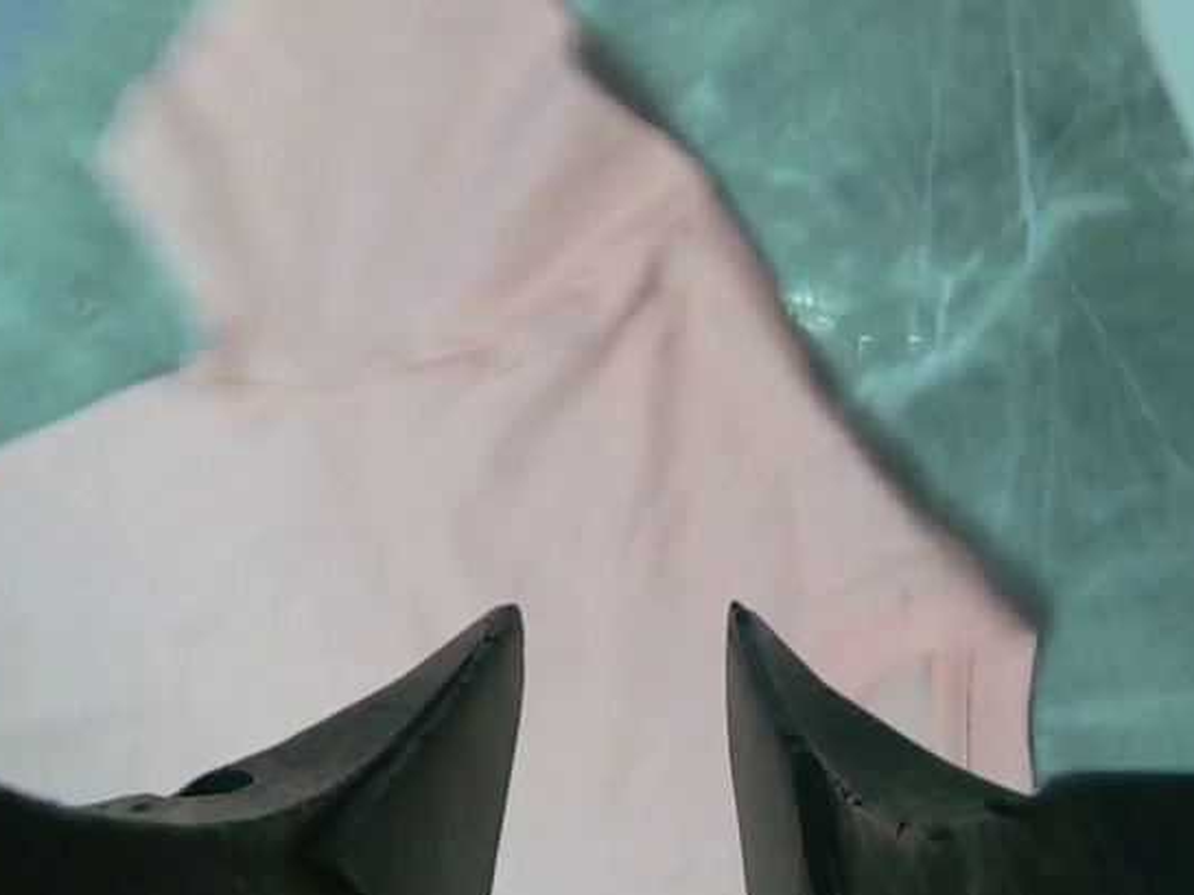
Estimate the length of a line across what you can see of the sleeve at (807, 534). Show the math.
Real size ≈ 5.7 cm
Endpoints: (739, 585), (885, 478)
Size in pixels = √((885 - 739)² + (585 - 478)²) = 181 px
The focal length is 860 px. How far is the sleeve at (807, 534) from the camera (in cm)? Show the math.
Depth = focal length · real size / size in pixels = 860 · 5.7 / 181 = 27.1 cm
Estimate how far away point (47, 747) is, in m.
0.483
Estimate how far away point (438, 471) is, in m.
0.307
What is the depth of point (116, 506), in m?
0.390
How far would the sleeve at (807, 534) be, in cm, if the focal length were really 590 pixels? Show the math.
Depth = focal length · real size / size in pixels = 590 · 5.7 / 181 = 18.6 cm
